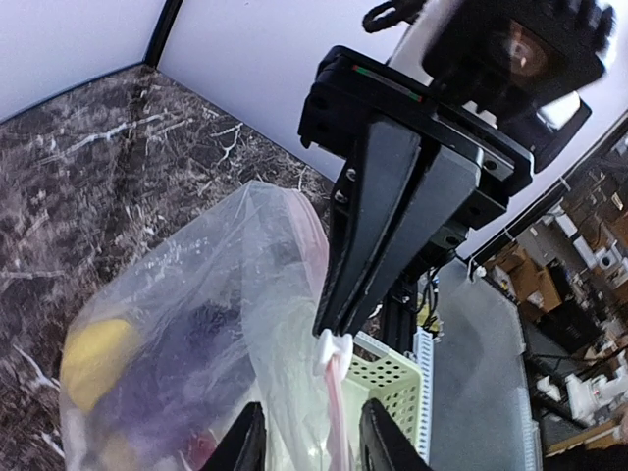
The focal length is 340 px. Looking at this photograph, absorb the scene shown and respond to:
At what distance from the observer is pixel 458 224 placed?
154 mm

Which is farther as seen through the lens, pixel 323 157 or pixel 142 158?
pixel 323 157

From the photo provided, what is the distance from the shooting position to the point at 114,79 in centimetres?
57.3

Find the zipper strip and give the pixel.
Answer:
(339, 412)

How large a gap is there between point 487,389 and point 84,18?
1065 mm

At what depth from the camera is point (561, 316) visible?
2.72 metres

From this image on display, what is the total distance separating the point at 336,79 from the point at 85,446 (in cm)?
24.9

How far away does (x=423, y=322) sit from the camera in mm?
601

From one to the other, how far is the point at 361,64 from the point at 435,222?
68 mm

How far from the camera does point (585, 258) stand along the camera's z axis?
2.174 ft

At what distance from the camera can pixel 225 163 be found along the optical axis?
0.59 meters

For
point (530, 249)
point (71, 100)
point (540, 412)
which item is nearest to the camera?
point (71, 100)

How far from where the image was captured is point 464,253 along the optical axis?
0.86 m

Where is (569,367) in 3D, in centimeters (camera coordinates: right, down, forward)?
(261.8, 129.5, 244.9)

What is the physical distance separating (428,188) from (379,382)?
0.38 meters

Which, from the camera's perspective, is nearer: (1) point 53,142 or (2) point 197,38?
(1) point 53,142

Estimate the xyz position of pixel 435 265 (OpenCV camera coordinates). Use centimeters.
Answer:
(24.1, 5.3, 59.6)

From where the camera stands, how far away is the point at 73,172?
398mm
